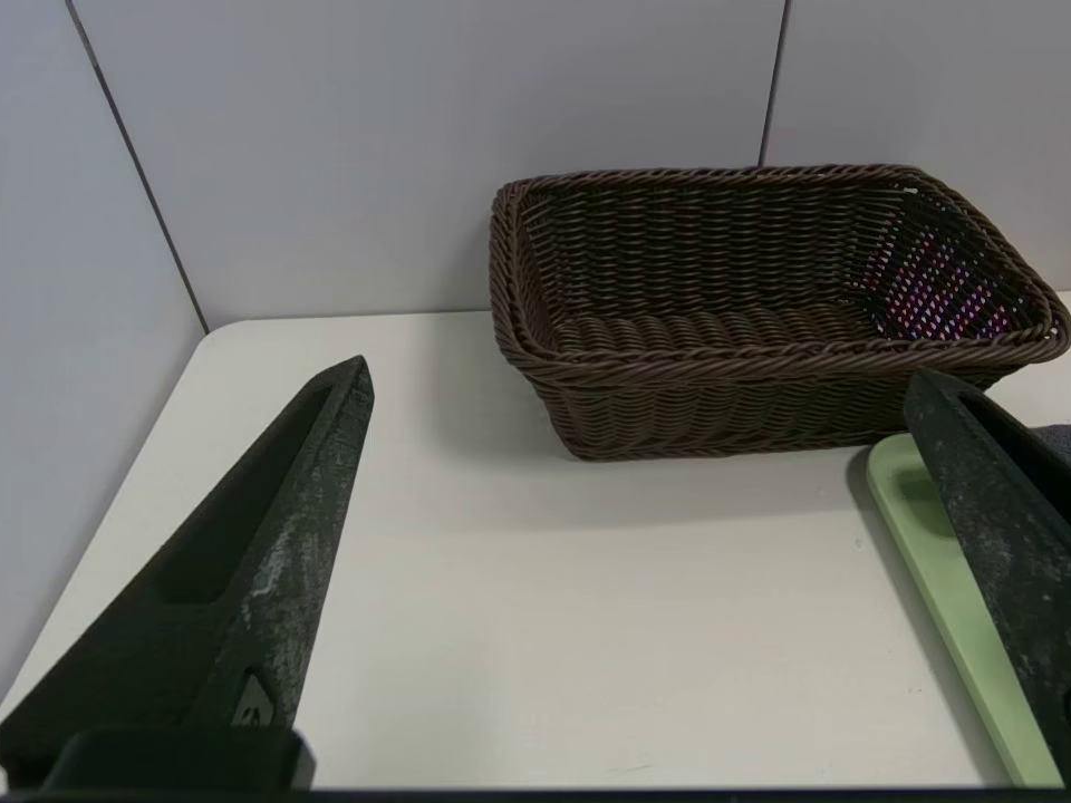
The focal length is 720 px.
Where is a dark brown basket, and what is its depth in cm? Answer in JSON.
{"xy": [729, 302], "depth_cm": 51.9}
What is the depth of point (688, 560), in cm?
37.3
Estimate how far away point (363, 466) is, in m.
0.424
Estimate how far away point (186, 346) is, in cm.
50.7
